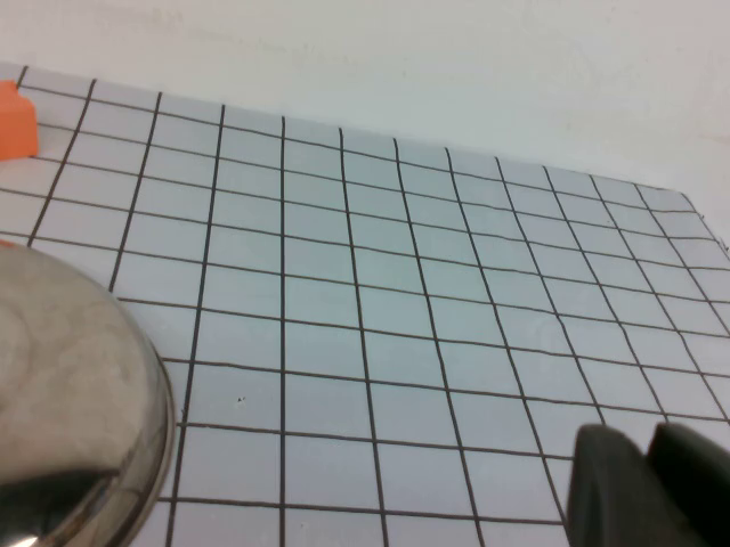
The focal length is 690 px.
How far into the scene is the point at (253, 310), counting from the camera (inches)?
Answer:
roughly 16 inches
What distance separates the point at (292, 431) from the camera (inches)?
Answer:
roughly 14 inches
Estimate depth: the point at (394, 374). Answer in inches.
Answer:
roughly 16 inches
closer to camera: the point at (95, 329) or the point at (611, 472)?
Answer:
the point at (611, 472)
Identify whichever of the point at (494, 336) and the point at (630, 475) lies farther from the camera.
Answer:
the point at (494, 336)
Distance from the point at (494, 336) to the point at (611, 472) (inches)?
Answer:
roughly 14 inches
